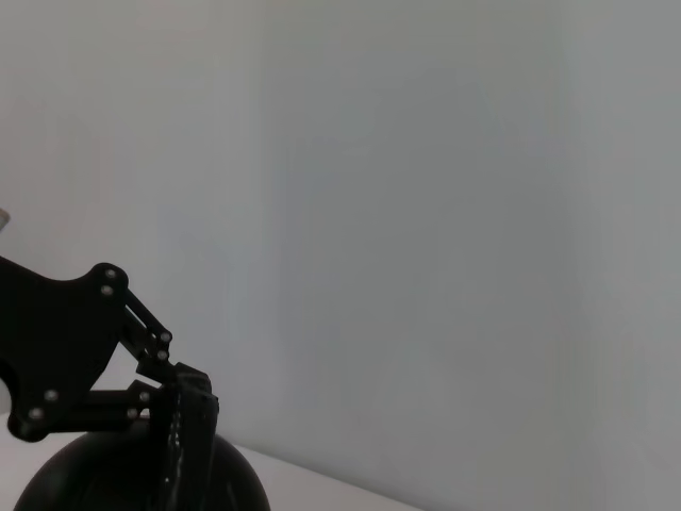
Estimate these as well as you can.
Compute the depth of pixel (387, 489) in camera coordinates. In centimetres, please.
53 cm
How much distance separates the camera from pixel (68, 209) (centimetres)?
76 cm
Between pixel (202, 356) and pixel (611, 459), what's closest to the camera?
Pixel (611, 459)
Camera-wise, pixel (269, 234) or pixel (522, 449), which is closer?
Pixel (522, 449)
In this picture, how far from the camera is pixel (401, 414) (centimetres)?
50 cm
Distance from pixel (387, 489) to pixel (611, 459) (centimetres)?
19 cm
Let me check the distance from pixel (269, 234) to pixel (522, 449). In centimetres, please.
26 cm
